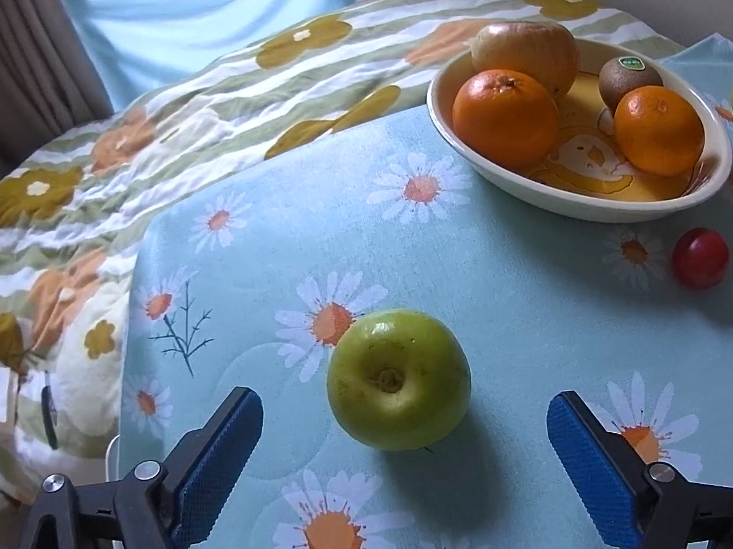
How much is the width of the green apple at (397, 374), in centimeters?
4.9 cm
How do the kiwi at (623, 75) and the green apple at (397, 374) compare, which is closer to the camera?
the green apple
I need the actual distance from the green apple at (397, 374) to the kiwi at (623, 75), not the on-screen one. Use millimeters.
239 mm
